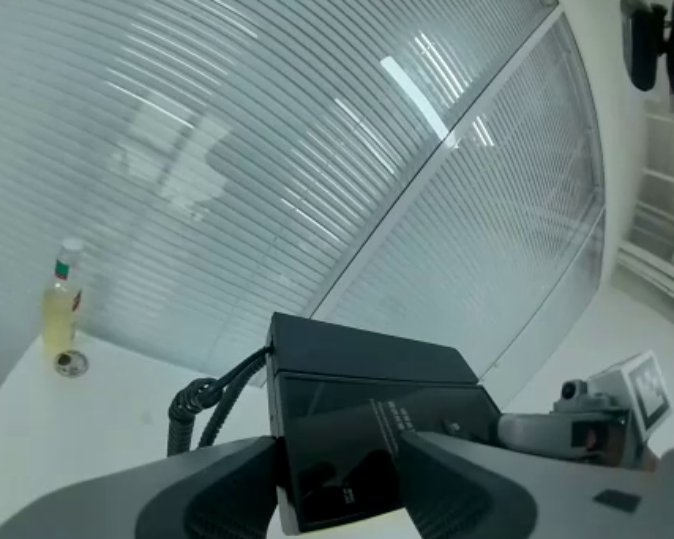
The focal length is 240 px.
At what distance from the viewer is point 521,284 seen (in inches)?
34.71

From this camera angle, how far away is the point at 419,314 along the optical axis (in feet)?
2.32

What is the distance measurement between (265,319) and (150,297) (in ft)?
0.84

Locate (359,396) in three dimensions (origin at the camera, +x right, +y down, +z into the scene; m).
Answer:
(0.010, 0.056, 0.094)

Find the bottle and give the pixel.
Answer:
(62, 306)

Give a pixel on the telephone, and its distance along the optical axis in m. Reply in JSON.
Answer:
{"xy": [373, 385], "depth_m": 0.100}

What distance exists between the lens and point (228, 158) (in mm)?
394

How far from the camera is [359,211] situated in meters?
0.52

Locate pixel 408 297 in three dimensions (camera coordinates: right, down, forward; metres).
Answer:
(0.202, 0.075, 0.660)

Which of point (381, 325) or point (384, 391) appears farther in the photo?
point (381, 325)

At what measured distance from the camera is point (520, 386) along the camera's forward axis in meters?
1.48

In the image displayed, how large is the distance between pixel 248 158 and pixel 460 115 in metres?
0.48

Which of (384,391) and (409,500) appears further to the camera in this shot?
(384,391)

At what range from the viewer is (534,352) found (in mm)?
1297

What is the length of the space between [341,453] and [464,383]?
9.0 centimetres

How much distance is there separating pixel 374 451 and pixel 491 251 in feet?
2.71

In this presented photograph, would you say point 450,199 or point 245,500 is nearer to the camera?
point 245,500

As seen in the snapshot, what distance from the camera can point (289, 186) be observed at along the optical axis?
453 millimetres

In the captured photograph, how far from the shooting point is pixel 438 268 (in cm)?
66.2
